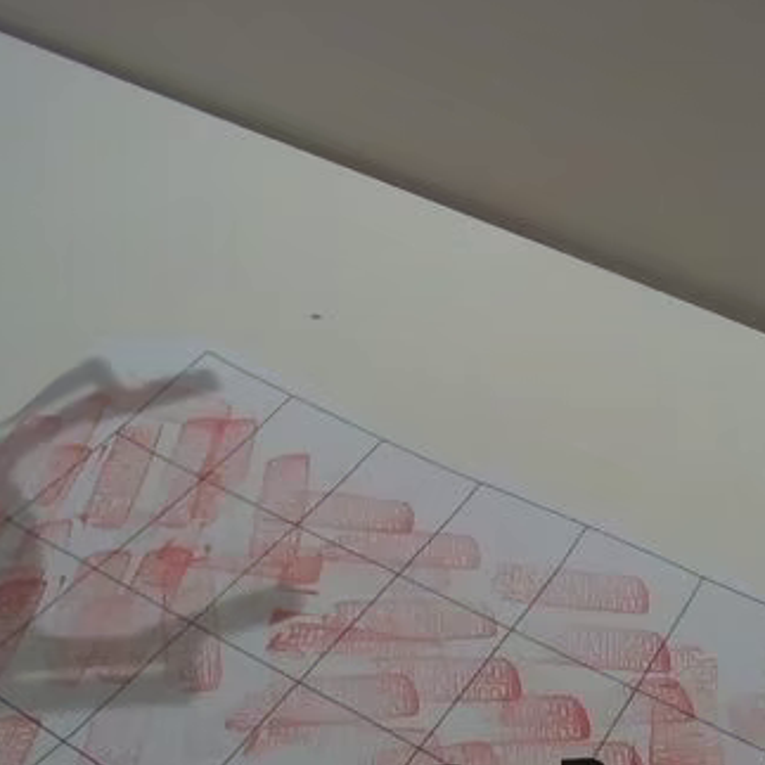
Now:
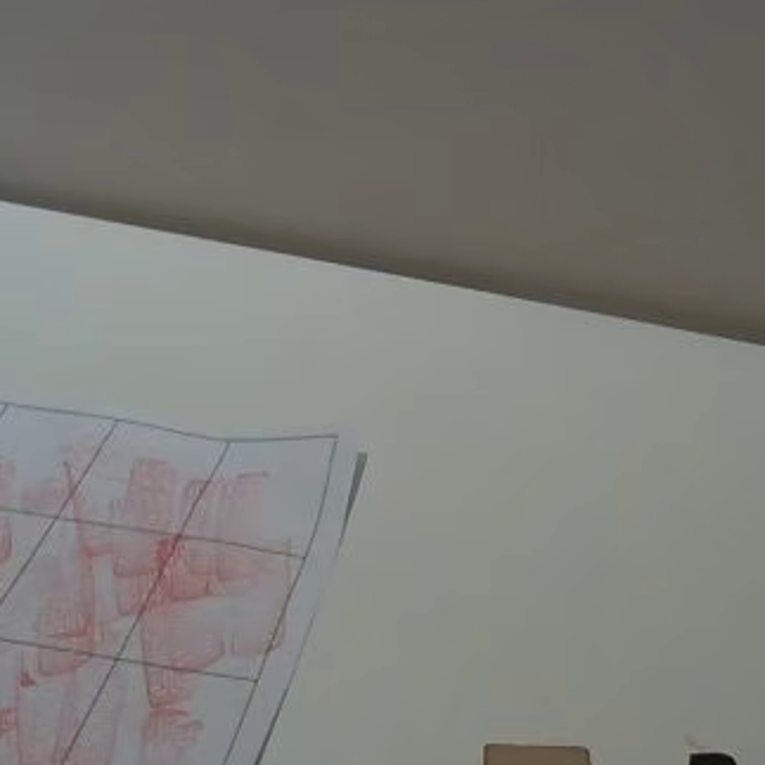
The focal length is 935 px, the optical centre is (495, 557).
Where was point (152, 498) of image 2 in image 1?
out of view
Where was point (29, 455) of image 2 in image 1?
[734, 656]
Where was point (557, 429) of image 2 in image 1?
out of view
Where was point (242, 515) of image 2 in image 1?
out of view
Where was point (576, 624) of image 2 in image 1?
out of view
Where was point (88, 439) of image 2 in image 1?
out of view
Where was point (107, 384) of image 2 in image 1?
out of view
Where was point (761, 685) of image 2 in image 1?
out of view
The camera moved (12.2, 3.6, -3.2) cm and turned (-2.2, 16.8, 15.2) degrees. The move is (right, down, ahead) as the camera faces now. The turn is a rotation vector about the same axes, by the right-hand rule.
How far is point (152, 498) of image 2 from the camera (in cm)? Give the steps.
Same point in image 1: out of view, so can't triangulate
Depth ≈ 24.8 cm
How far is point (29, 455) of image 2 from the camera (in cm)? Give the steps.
Same point in image 1: (734, 656)
Lens distortion: small
Corrected for the turn = (734, 656) rotated by (2.2, -16.8, -15.2) degrees = (470, 589)
Shift in x = 470 − 29 = 441 px
Pixels from centre = 470 − 495 = -25 px
Depth = (focal length × move right − pixels from centre × move ahead) ÷ shift = (935 × 12.2 − (-25) × (-3.2)) ÷ 441 = (11407 − 80) ÷ 441 = 11327 ÷ 441 = 25.7 cm
